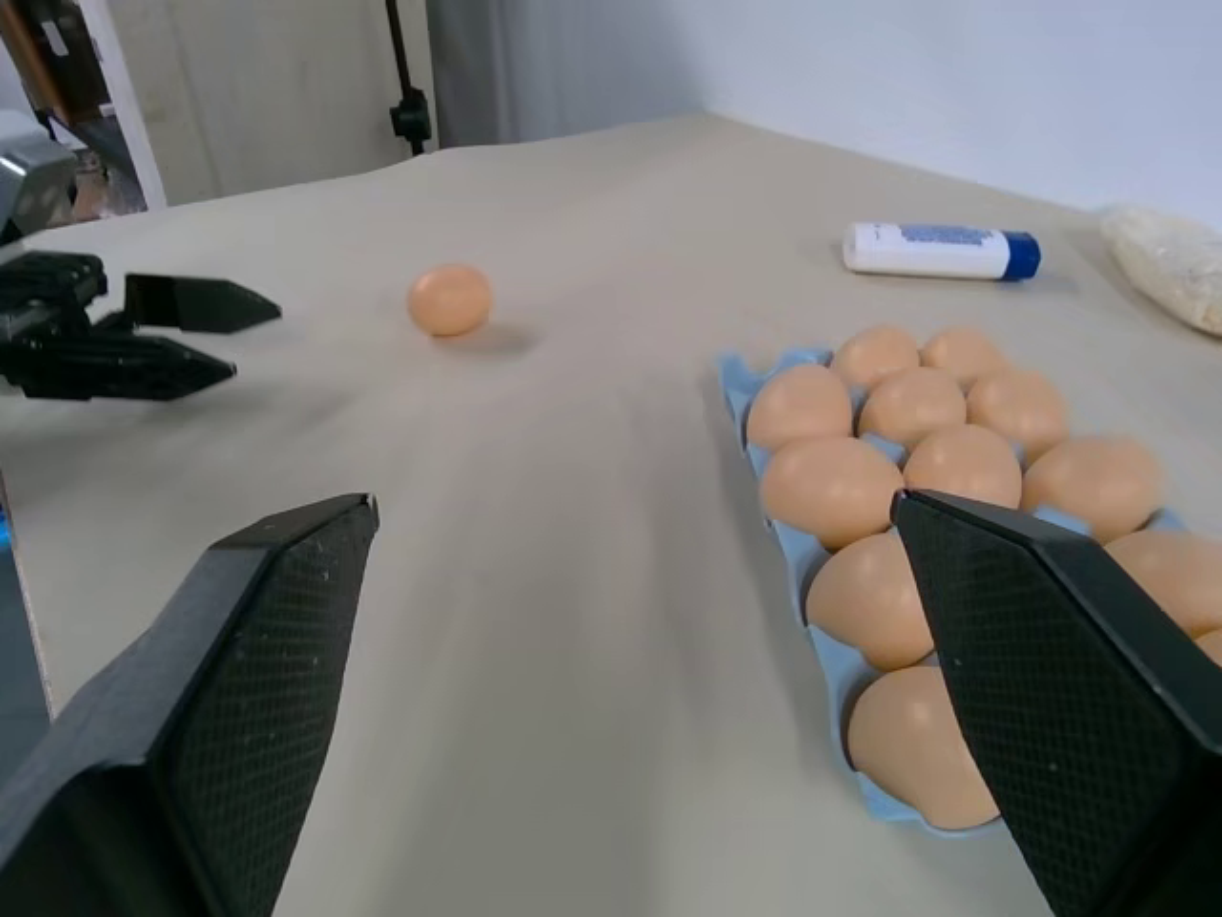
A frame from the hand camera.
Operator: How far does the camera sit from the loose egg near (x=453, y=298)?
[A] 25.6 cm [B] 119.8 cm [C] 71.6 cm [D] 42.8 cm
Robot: [D]
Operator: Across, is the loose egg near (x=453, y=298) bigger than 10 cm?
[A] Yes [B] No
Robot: [B]
